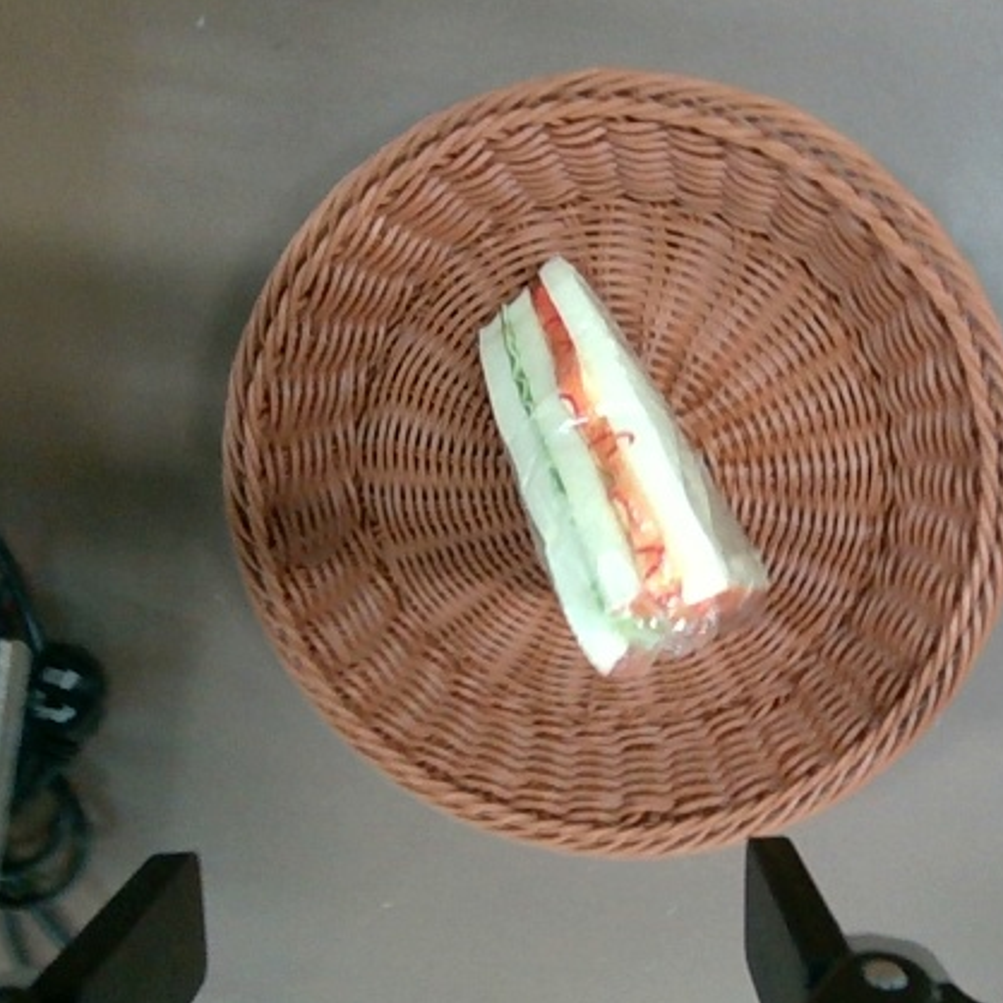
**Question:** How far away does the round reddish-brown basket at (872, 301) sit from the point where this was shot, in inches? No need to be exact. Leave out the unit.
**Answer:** 13

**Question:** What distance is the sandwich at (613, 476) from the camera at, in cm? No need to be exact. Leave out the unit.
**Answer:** 29

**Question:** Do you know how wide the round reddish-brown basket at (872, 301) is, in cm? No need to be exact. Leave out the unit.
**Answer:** 29

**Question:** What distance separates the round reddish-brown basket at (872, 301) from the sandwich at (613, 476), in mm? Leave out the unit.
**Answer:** 126

